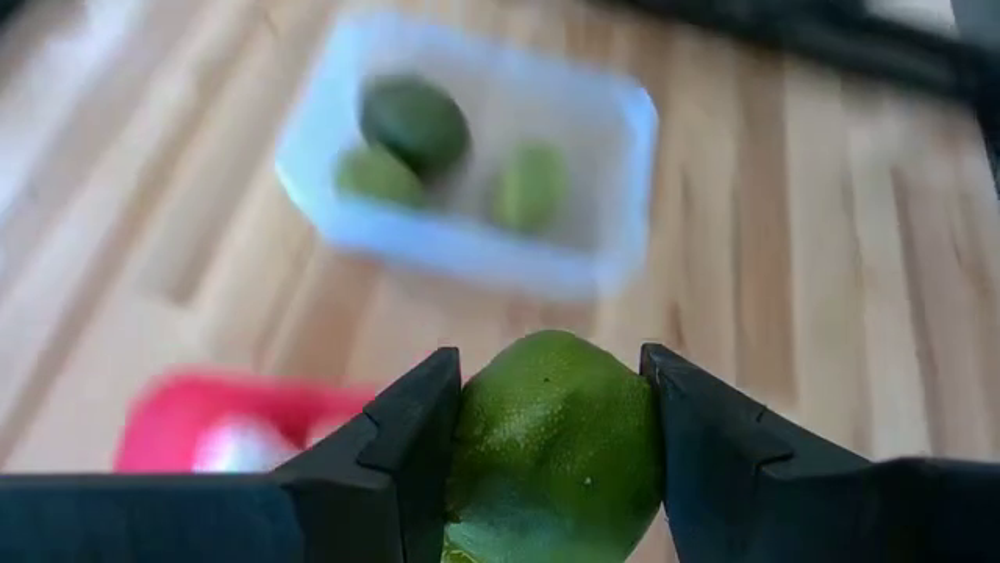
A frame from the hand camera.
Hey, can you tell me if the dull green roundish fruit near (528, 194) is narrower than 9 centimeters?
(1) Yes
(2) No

(1) Yes

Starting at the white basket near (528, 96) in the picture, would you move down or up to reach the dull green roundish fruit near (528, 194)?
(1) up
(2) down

(2) down

